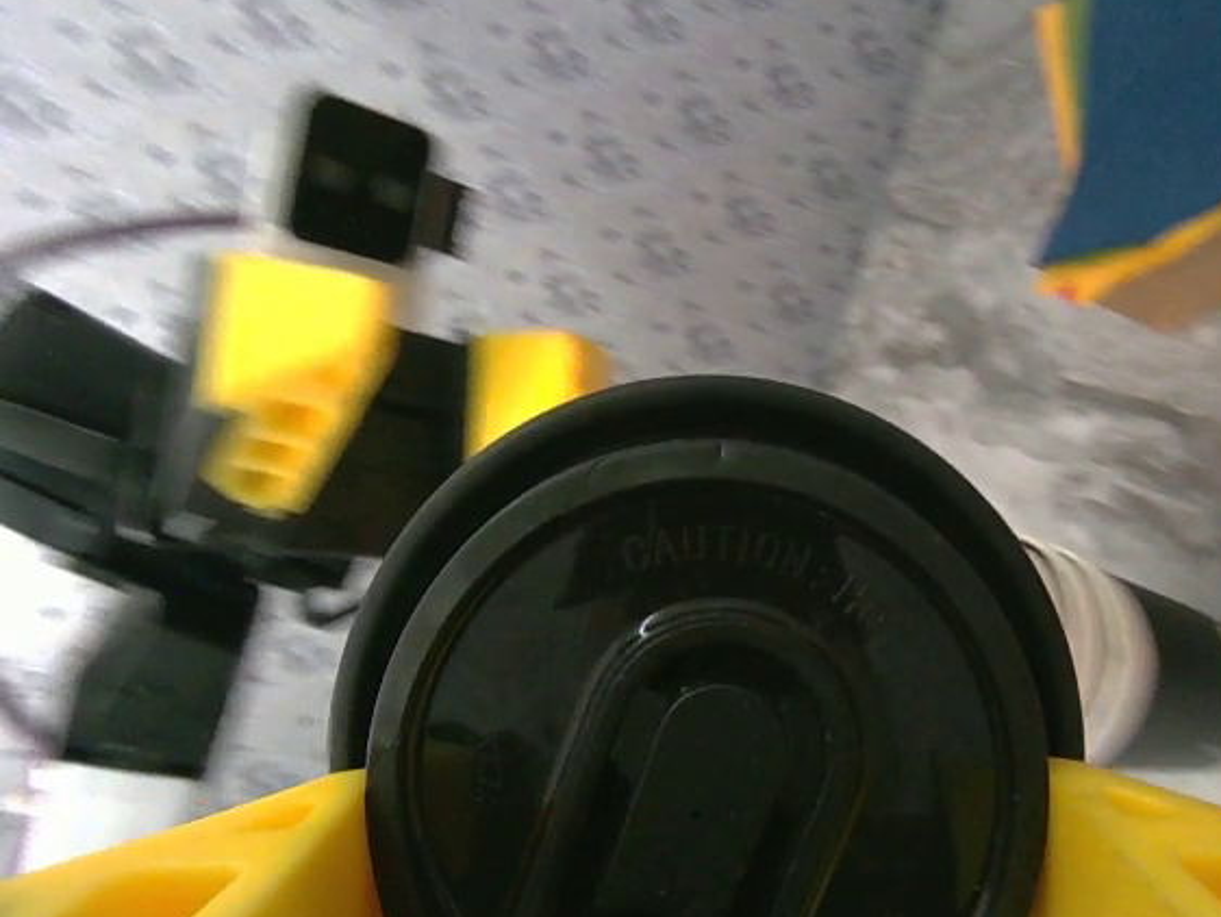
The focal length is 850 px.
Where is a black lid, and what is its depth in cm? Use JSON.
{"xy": [726, 702], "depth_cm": 8.6}
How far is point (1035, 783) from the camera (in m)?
0.086
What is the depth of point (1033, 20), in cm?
59.4
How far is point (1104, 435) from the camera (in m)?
0.449
